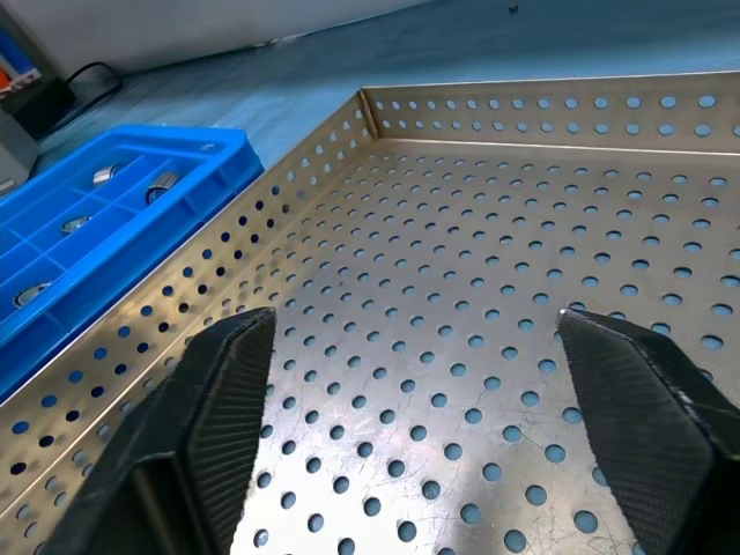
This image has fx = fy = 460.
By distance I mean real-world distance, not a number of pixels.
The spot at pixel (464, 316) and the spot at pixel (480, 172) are 0.103 meters apart.
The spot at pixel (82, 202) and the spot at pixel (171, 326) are 0.187 meters apart.
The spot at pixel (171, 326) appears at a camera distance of 0.251 meters.
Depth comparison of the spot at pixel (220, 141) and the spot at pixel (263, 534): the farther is the spot at pixel (220, 141).
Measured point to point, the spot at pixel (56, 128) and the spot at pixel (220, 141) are 0.686 meters apart.
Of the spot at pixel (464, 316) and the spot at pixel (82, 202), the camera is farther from the spot at pixel (82, 202).
